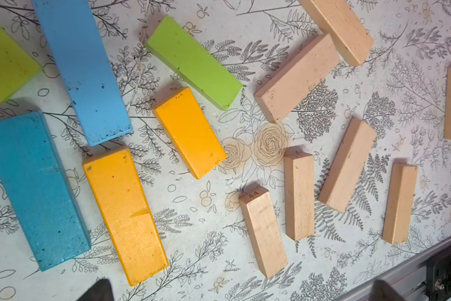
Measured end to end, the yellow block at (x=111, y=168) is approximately 9 cm.
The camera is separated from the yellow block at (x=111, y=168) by 19 cm.
